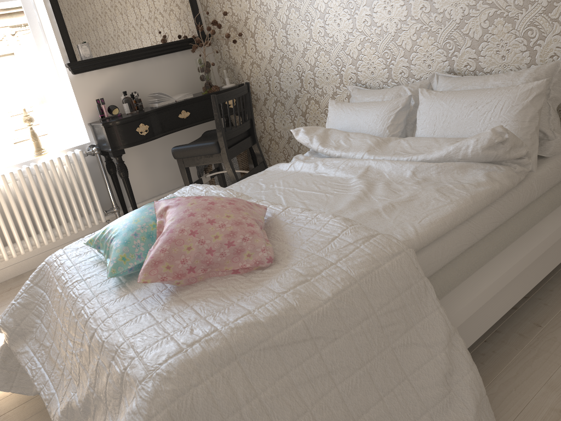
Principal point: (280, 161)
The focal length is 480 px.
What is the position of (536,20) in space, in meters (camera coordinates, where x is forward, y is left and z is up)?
(1.87, -0.99, 0.55)

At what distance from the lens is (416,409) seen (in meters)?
1.08

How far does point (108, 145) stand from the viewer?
315 cm

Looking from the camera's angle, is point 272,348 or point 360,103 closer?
point 272,348

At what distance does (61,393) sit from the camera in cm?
136

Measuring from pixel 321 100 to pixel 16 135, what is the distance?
2118 mm

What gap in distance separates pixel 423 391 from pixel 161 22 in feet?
10.5

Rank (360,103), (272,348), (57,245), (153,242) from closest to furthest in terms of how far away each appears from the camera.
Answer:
(272,348) < (153,242) < (360,103) < (57,245)

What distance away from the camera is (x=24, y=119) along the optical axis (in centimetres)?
319

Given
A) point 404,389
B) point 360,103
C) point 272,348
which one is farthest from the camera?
point 360,103

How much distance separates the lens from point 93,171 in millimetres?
3413

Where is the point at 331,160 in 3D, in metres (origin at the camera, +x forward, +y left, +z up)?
(2.08, -0.22, 0.01)

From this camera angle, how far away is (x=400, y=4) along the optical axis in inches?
91.7

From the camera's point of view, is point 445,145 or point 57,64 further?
point 57,64

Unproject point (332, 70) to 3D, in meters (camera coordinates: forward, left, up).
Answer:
(2.86, -0.31, 0.54)

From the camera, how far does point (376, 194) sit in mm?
1658

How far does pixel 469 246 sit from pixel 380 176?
453 millimetres

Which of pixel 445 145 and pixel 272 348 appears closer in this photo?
pixel 272 348

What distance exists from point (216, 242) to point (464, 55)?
1.49 metres

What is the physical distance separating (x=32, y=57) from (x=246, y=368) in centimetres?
313

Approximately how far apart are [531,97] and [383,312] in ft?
3.40

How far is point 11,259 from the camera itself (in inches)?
124

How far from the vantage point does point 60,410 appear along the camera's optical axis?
129cm
